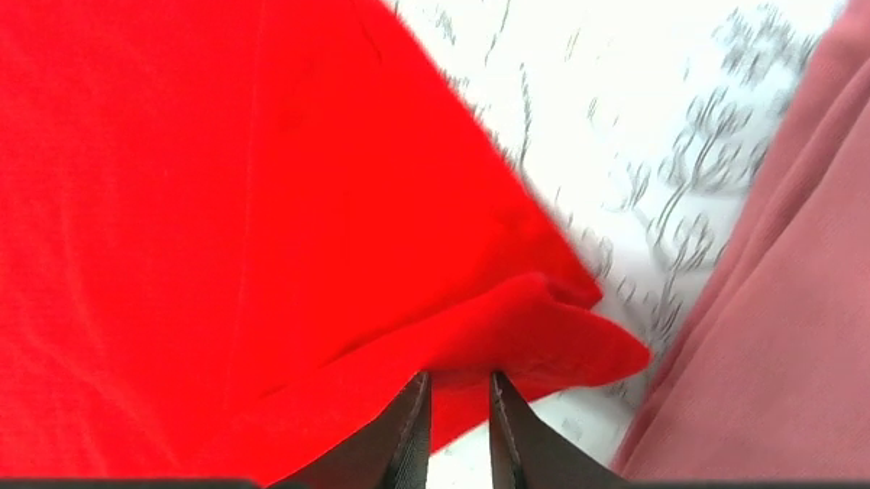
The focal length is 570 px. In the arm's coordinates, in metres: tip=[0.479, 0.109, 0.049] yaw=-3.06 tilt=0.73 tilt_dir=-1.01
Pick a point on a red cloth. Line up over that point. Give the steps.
Red cloth: pixel (265, 224)
Where the gripper would land: (480, 366)
Gap right in the image ≈ -0.084 m
Gap up in the image ≈ 0.037 m
Image right, in the arm's axes = (cos(yaw), sin(yaw)) = (cos(-3.06), sin(-3.06)) = (-0.997, -0.082)
Image up, in the arm's axes = (-sin(yaw), cos(yaw)) = (0.082, -0.997)
Move = gap right × image right + gap up × image up = -0.084 × (-0.997, -0.082) + 0.037 × (0.082, -0.997) = (0.087, -0.030) m
Goal = tip + move = (0.479, 0.109) + (0.087, -0.030) = (0.566, 0.079) m
Distance to move = √(0.087² + (-0.030)²) = 0.092 m
Lined up already (within 0.02 m)? 0.092 ≥ 0.02, so no
